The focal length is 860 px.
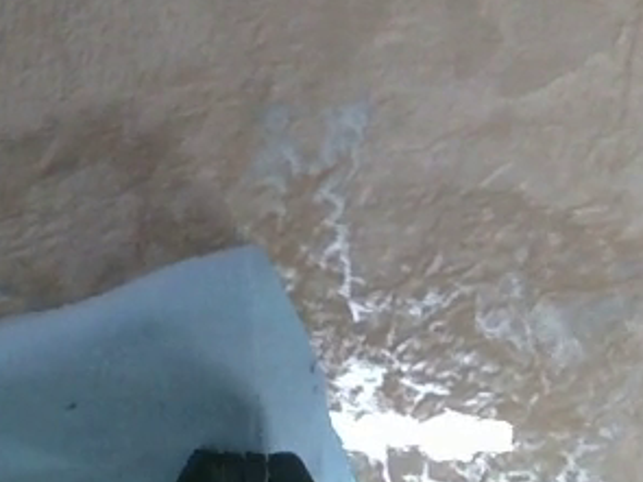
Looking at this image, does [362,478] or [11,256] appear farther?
[362,478]

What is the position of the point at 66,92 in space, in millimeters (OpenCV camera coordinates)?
(-27, -16, 88)

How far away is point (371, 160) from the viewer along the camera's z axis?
0.10 meters

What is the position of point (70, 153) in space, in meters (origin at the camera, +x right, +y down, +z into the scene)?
(-0.027, -0.009, 0.090)

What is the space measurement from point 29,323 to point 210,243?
0.073ft

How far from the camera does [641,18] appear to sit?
109mm

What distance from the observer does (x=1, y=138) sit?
0.09 meters

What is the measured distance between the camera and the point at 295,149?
9.9 cm

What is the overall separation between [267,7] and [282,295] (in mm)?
34

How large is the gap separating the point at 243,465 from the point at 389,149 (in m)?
0.04

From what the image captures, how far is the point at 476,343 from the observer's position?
0.11 metres

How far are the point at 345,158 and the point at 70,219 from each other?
0.03m

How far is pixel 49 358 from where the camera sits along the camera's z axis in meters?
0.09

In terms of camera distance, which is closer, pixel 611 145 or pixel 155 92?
pixel 155 92

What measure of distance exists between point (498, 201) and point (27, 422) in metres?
0.06

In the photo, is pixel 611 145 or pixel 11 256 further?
pixel 611 145

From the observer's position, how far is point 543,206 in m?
0.11

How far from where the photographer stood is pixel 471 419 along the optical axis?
11.8 centimetres

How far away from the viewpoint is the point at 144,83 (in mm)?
91

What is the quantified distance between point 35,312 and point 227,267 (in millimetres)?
22

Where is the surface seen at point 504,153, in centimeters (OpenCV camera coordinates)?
(2.2, -1.1, 10.8)
